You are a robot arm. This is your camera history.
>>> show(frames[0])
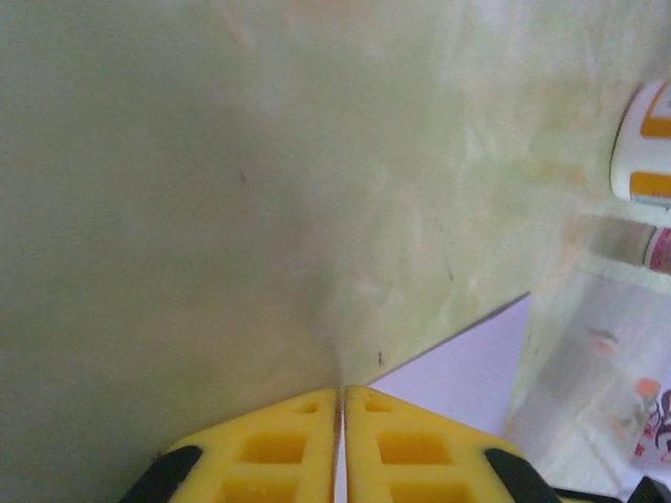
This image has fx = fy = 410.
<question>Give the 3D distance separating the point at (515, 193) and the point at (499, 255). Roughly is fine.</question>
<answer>roughly 2 cm</answer>
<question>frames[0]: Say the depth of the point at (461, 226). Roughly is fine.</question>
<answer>roughly 11 cm</answer>
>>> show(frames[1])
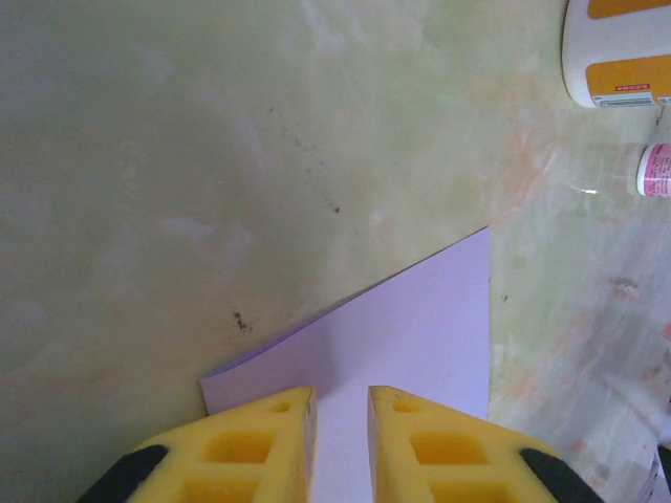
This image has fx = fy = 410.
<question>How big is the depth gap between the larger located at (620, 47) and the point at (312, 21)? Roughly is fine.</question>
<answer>roughly 5 cm</answer>
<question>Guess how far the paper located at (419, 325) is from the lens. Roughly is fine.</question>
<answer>roughly 12 cm</answer>
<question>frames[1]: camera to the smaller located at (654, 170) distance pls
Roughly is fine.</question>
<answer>roughly 22 cm</answer>
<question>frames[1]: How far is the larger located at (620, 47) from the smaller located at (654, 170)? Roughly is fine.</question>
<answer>roughly 13 cm</answer>
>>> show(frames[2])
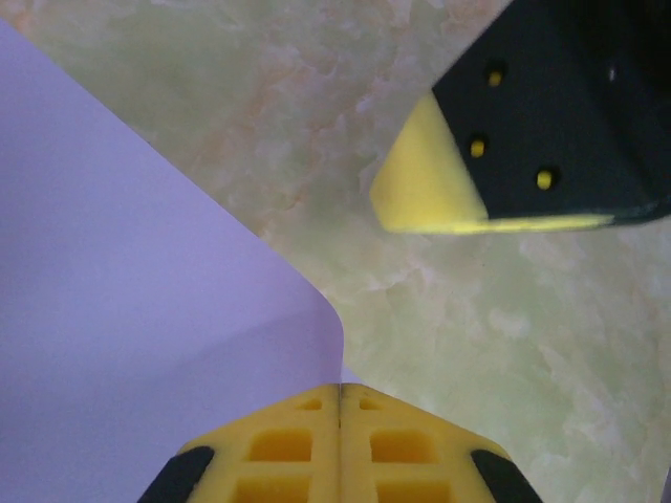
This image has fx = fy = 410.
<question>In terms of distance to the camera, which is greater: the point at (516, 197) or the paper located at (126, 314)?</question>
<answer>the paper located at (126, 314)</answer>
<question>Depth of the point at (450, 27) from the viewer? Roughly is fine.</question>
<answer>roughly 29 cm</answer>
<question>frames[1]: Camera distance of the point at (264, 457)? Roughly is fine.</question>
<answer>roughly 7 cm</answer>
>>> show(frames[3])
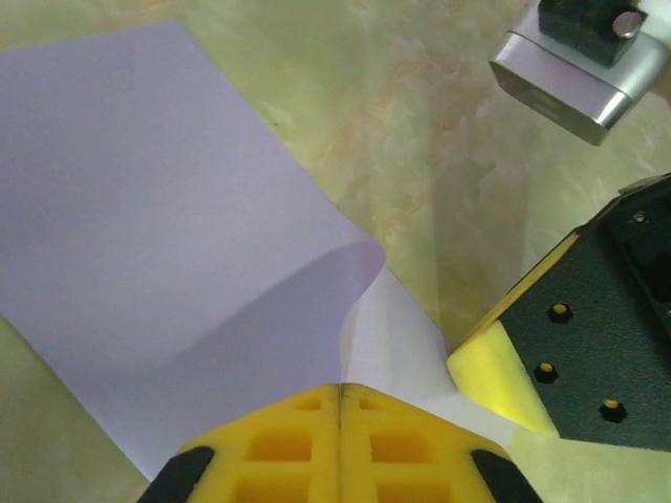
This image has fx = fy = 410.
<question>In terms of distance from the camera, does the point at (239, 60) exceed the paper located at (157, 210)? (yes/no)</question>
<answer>yes</answer>
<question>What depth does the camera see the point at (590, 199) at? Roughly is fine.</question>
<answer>roughly 23 cm</answer>
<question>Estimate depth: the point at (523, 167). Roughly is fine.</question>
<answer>roughly 21 cm</answer>
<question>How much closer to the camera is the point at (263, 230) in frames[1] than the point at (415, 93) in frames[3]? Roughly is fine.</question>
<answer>12 cm</answer>
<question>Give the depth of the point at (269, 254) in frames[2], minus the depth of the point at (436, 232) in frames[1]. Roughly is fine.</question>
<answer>5 cm</answer>
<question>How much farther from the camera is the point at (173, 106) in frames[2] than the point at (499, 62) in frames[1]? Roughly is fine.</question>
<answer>6 cm</answer>
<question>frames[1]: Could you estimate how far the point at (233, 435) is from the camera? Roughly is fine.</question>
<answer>roughly 7 cm</answer>
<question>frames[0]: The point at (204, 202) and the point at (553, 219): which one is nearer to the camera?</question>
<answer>the point at (204, 202)</answer>
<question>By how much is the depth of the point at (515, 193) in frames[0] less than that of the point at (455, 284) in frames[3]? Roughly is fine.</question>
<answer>4 cm</answer>
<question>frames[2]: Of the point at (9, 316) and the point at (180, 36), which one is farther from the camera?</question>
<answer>the point at (180, 36)</answer>
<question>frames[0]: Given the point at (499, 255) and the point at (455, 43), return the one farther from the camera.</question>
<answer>the point at (499, 255)</answer>
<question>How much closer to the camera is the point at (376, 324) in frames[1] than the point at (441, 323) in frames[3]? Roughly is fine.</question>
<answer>5 cm</answer>
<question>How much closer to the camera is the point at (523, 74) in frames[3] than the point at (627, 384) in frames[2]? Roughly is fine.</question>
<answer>10 cm</answer>
